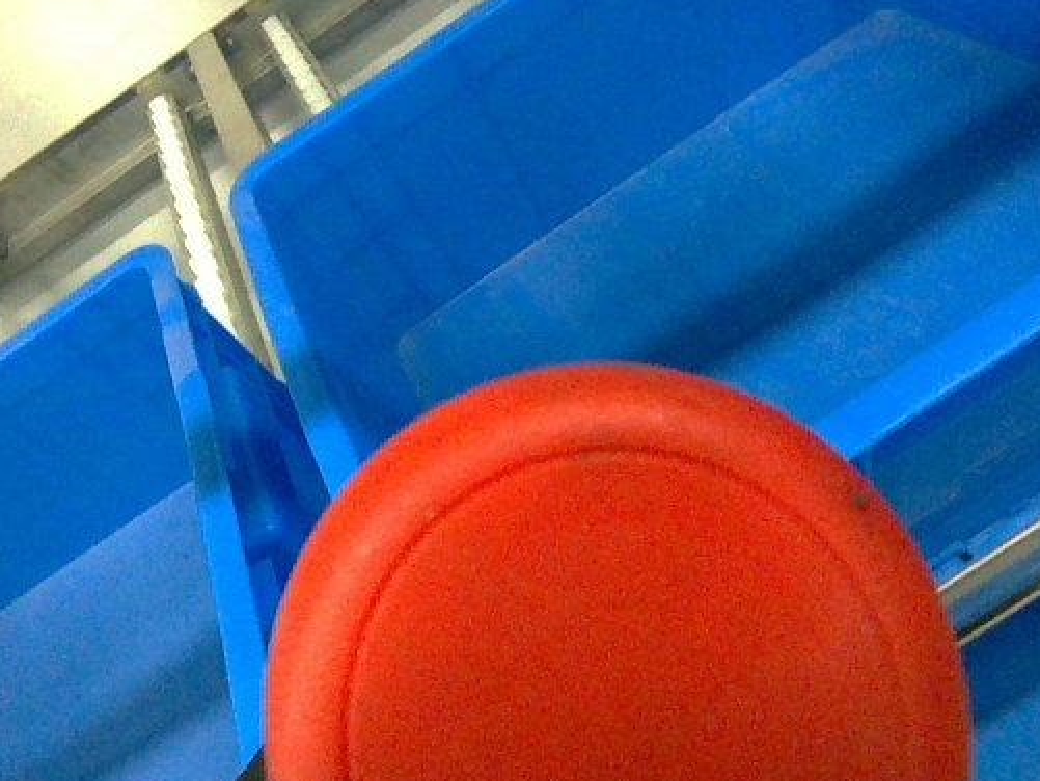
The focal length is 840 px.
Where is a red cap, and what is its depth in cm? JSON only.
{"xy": [607, 607], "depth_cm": 6.7}
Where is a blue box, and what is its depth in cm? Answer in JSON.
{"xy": [36, 580], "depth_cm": 55.4}
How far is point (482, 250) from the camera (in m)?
0.529
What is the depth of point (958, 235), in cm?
43.1
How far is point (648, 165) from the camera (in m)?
0.540
